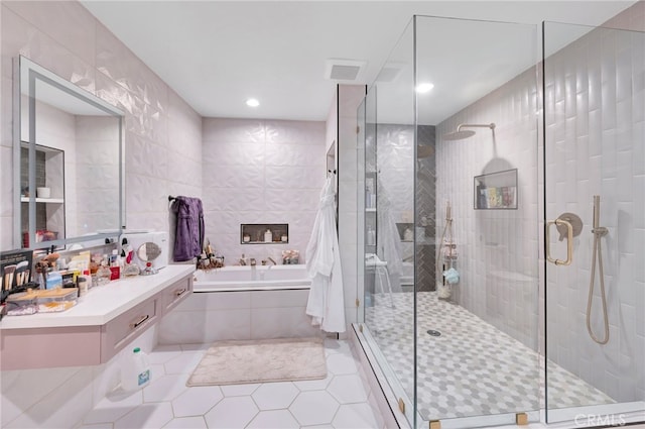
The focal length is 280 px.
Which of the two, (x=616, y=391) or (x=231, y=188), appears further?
(x=231, y=188)

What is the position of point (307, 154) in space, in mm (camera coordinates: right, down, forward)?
(-195, -792, 3689)

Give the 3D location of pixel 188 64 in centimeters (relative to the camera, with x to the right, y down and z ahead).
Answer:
(-109, -123, 226)

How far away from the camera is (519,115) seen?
166 cm

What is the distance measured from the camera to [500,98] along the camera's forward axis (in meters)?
1.69

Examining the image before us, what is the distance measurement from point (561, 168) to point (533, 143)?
44 cm

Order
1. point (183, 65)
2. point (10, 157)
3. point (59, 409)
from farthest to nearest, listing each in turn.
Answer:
1. point (183, 65)
2. point (59, 409)
3. point (10, 157)

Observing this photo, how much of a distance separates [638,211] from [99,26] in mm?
3424

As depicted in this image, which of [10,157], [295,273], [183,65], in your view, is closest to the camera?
[10,157]

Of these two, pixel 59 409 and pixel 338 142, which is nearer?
pixel 59 409

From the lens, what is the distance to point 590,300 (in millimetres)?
1724

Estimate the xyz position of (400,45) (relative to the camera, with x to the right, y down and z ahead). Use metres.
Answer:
(0.50, -1.07, 1.76)

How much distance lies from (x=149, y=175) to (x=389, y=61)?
215cm

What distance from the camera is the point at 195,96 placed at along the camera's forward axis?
2912mm

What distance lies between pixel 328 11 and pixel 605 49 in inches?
65.3

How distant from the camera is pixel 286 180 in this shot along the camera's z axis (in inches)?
144

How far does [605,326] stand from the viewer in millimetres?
1680

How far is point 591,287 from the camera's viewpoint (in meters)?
1.72

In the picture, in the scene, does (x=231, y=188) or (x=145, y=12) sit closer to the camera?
(x=145, y=12)

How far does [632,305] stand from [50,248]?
321 cm

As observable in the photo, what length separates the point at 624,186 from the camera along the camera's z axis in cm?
163

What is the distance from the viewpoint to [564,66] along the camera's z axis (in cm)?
179

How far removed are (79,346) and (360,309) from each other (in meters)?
2.09
